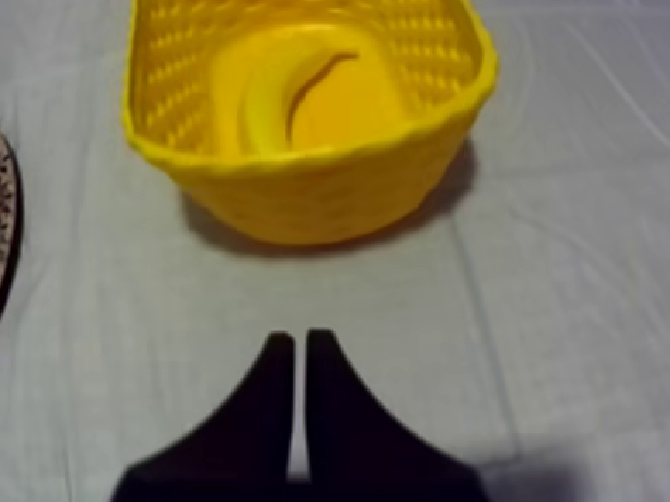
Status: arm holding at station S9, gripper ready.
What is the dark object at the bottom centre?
It is the pair of dark fingers of the gripper.
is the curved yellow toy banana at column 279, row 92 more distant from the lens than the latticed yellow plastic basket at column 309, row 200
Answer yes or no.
Yes
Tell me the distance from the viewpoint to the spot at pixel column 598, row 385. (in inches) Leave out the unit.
10.8
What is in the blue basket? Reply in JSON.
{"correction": "the basket is yellow, not blue", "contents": "a yellow banana"}
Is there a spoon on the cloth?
No, no spoon is visible.
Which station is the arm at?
Station S9
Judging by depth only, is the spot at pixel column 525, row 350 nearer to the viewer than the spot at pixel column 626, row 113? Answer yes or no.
Yes
